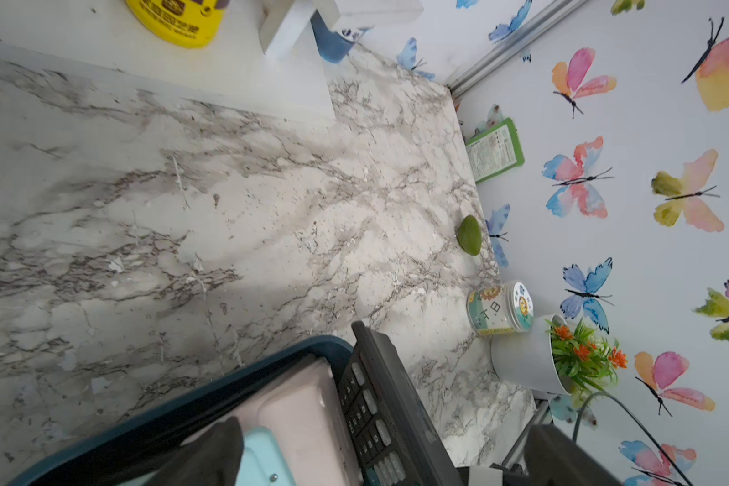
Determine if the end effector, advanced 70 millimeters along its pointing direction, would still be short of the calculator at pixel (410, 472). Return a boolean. false
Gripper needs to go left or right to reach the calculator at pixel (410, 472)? Right, no doubt.
